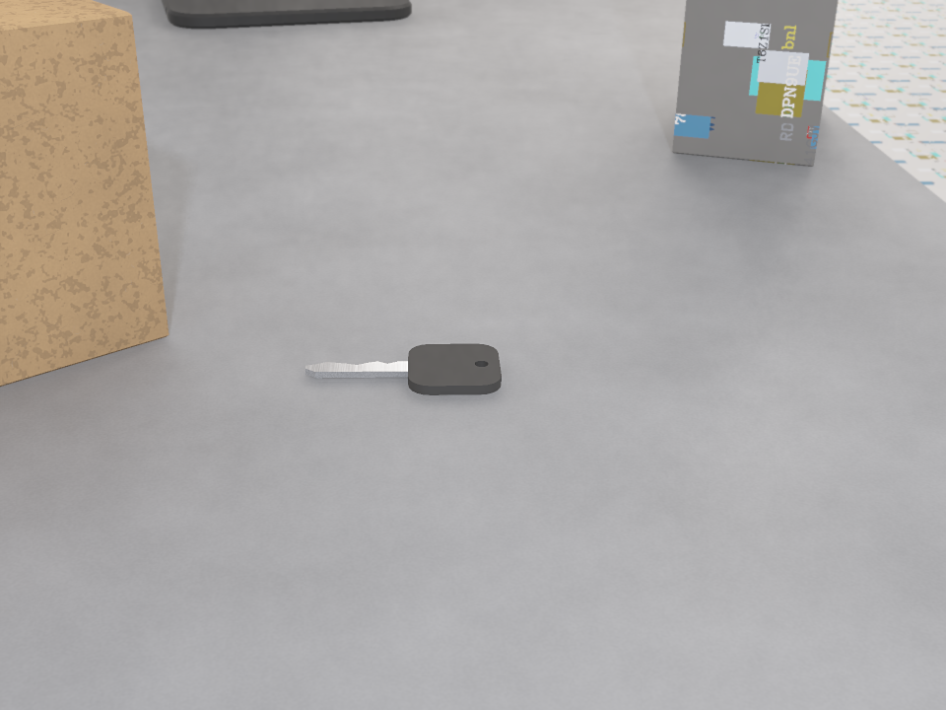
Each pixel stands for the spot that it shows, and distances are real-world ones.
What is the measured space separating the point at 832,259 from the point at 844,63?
11.100 feet

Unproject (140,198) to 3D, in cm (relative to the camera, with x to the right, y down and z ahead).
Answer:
(-9.5, -4.5, 33.3)

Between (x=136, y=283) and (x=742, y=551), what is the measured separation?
0.624 ft

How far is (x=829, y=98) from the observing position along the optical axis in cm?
315.2

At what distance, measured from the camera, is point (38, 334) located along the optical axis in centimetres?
32.7

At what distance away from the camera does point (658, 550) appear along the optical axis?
0.261 meters

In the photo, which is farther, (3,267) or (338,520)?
(3,267)

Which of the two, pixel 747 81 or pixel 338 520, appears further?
pixel 747 81

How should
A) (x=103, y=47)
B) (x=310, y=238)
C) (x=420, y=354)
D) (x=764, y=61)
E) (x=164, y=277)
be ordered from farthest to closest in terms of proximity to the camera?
1. (x=764, y=61)
2. (x=310, y=238)
3. (x=164, y=277)
4. (x=420, y=354)
5. (x=103, y=47)

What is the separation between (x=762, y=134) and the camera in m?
0.519

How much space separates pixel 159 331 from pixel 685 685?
201 millimetres

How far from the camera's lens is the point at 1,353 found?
0.322 meters

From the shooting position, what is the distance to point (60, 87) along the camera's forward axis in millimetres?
306

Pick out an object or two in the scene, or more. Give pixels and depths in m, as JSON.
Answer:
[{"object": "key", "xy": [430, 370], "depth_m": 0.332}]

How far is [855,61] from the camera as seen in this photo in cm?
356.3

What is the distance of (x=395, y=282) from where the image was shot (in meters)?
0.396

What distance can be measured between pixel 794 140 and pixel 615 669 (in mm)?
349

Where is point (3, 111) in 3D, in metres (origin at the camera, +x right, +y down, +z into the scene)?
(-0.121, -0.063, 0.299)
